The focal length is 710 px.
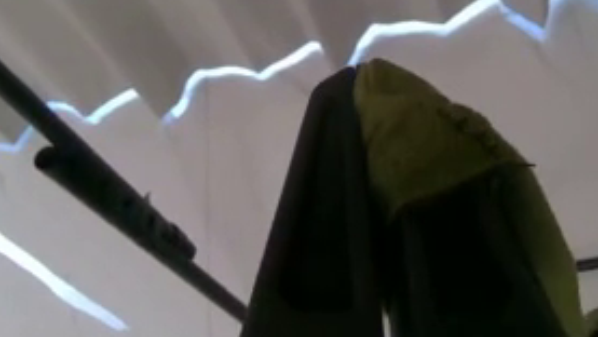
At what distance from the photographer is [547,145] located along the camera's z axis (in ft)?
4.257

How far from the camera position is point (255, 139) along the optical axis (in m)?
1.496

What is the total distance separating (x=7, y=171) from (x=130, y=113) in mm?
323

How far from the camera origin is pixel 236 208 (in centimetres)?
143.5

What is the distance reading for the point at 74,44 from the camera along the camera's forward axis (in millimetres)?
1453

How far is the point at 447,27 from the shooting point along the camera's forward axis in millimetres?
1471

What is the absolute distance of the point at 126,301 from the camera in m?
1.412

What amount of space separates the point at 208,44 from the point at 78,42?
270 millimetres

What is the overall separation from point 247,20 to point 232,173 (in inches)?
12.64

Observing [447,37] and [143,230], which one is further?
[447,37]

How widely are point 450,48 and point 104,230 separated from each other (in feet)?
2.699

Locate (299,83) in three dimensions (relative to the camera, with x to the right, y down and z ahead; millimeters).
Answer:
(3, -187, 1516)

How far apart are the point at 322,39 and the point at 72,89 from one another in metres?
0.597

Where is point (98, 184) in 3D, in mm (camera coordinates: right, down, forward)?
(-196, 15, 693)

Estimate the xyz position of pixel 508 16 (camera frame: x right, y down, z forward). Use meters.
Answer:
(0.442, -0.320, 1.441)

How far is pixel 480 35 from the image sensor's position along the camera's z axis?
144.8 centimetres

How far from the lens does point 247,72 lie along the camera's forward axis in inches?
61.99

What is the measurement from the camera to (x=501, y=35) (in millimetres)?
1435

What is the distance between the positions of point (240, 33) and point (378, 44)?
0.976 feet
